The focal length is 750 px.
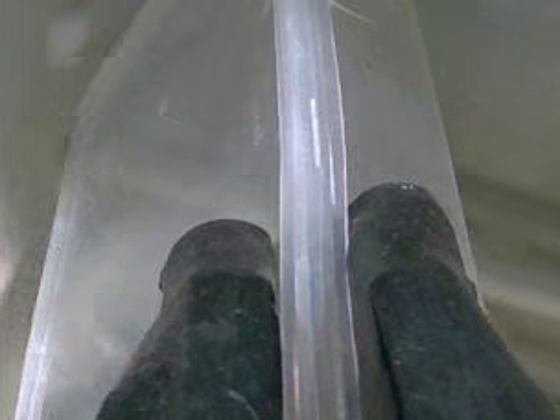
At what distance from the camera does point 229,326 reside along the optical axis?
0.069 metres

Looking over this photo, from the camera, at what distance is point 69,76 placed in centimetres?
24.1

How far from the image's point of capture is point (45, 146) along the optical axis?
24.0cm

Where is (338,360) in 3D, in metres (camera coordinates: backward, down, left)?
(-0.078, 0.016, -0.006)

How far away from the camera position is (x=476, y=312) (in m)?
0.073

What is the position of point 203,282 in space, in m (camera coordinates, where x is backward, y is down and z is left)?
(-0.076, 0.007, 0.008)

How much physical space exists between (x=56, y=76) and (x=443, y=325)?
194mm

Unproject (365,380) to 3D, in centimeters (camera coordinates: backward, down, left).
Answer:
(-7.4, 1.7, -0.8)

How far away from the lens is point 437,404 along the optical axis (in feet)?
0.203

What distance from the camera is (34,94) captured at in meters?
0.225

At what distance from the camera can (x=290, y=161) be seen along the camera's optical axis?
9.2 cm

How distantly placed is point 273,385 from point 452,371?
1.6 cm

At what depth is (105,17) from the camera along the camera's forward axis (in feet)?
0.824

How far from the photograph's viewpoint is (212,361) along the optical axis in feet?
0.211
